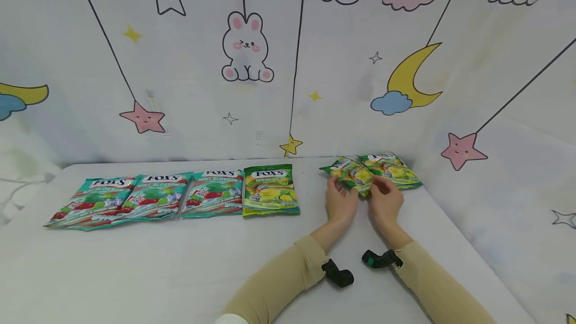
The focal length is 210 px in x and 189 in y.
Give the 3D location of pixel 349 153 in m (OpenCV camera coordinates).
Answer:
(0.203, -0.030, 0.684)

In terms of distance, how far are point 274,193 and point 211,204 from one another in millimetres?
149

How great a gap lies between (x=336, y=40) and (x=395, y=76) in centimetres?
17.7

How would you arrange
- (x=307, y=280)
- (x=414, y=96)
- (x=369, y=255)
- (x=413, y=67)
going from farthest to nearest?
1. (x=414, y=96)
2. (x=413, y=67)
3. (x=369, y=255)
4. (x=307, y=280)

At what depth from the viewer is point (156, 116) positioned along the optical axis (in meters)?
0.524

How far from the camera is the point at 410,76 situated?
1.640 feet

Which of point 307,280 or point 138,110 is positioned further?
point 138,110

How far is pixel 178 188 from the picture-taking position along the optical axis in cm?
51.6

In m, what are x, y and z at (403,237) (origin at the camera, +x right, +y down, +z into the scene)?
(0.237, 0.168, 0.427)

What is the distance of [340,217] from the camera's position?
17.18 inches

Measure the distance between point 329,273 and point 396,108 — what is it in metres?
0.479

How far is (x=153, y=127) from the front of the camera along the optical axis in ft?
1.783

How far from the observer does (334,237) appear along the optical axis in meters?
0.421

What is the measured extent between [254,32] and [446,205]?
630mm

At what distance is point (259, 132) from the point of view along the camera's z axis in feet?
1.956

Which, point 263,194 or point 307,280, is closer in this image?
point 307,280

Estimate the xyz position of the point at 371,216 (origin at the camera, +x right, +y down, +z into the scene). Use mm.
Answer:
(197, 140, 489)

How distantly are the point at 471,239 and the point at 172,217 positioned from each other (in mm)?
686

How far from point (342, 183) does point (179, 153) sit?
475 mm

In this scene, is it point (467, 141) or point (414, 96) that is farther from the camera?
point (414, 96)

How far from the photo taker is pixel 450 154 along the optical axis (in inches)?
20.57

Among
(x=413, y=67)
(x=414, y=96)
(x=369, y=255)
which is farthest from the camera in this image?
(x=414, y=96)

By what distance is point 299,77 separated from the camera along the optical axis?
0.490 meters
